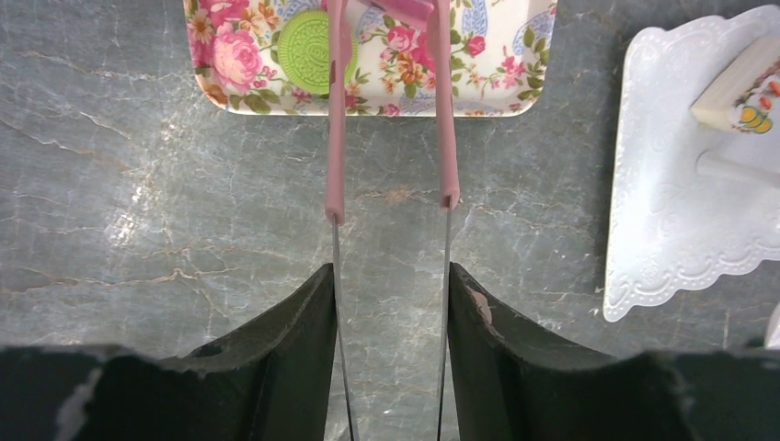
Q1. Is it the cake slice at (735, 105) or the green round toy biscuit at (304, 60) that is closer to the gripper's fingertips?
A1. The green round toy biscuit

Q2. Is the floral tray at (502, 28) positioned within 4.1 cm of the gripper's forward line of sight?
A2. No

Q3. Would the fingertips move past the floral tray at (502, 28) with the gripper advancing 34 cm?
A3. Yes

